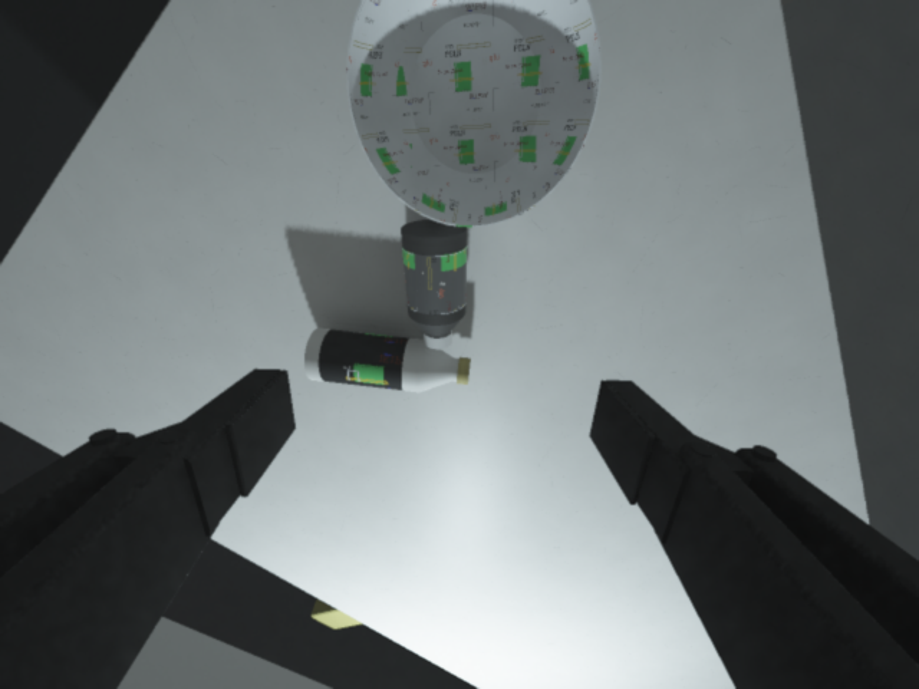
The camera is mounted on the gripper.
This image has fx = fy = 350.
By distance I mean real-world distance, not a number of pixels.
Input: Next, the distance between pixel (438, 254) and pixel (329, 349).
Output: About 16.1 cm
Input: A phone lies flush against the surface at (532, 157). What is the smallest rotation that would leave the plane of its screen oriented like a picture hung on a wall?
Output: About 42°
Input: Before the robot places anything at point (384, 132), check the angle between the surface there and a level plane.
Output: About 62°
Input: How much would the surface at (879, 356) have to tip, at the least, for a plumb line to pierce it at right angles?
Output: About 90°
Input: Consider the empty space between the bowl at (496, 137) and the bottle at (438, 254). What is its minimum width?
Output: About 1.4 cm
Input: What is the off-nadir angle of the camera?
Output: About 34°
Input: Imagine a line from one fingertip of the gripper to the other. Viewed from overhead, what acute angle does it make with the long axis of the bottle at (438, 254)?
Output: About 87°
